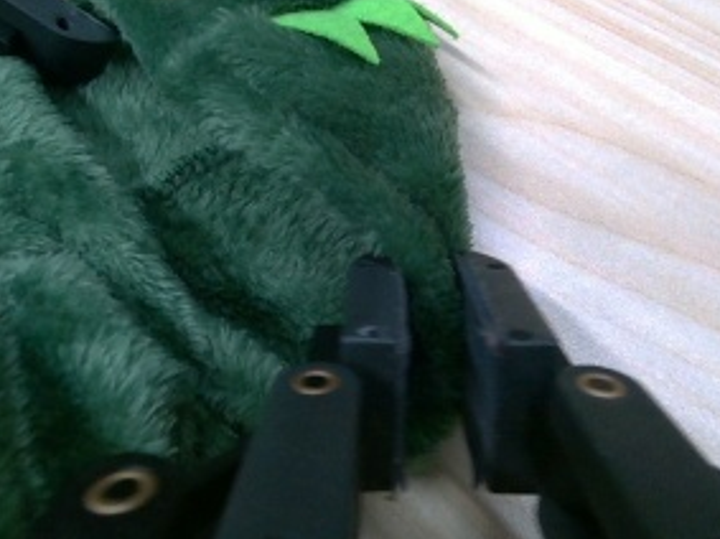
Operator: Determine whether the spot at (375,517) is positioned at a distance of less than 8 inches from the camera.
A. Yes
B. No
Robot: A
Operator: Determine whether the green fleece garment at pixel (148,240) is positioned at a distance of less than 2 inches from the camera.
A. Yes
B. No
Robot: B
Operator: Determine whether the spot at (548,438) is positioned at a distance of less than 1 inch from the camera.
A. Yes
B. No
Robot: B
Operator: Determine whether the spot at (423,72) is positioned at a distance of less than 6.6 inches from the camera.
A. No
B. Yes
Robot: B
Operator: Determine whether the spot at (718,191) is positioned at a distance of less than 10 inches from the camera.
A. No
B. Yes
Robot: B
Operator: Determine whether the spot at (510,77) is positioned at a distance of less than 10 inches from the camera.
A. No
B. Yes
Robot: B
